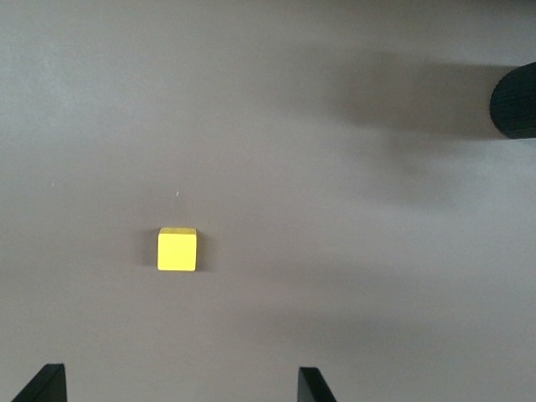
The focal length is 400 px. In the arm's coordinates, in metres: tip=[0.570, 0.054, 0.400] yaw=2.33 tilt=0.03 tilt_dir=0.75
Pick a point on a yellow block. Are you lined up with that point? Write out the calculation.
Yellow block: pixel (179, 242)
Where the gripper would land: (201, 233)
Error right in the image: about -0.029 m
Error up in the image: about -0.004 m
Image right, in the arm's axes = (cos(yaw), sin(yaw)) = (cos(2.33), sin(2.33)) = (-0.688, 0.725)
Image up, in the arm's axes = (-sin(yaw), cos(yaw)) = (-0.725, -0.688)
Move = error right * image right + error up * image up = -0.029 * (-0.688, 0.725) + (-0.004) * (-0.725, -0.688) = (0.023, -0.018) m
Target = tip + move = (0.570, 0.054) + (0.023, -0.018) = (0.593, 0.036) m
Length of the move = sqrt(0.023^2 + (-0.018)^2) = 0.029 m
Lined up (within 0.02 m)? 0.029 >= 0.02, so no
